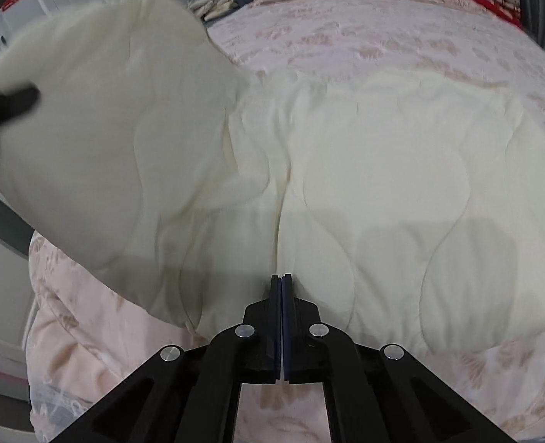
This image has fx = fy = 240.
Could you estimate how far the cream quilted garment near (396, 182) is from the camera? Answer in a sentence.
The distance from the camera to the cream quilted garment near (396, 182) is 17.9 cm.
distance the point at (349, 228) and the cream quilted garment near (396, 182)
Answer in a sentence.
distance from the point at (349, 228) to the cream quilted garment near (396, 182) is roughly 6.1 cm
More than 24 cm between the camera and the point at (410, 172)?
Nope
